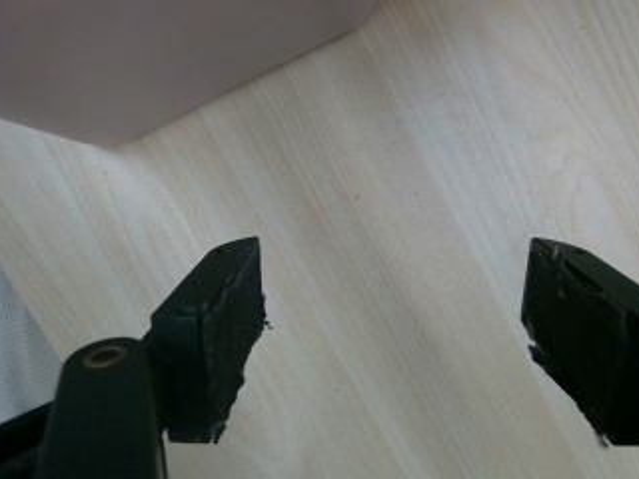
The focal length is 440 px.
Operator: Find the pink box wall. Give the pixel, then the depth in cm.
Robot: [132, 60], 12.6 cm
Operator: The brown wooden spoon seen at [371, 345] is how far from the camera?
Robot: The camera can't see the brown wooden spoon from here.
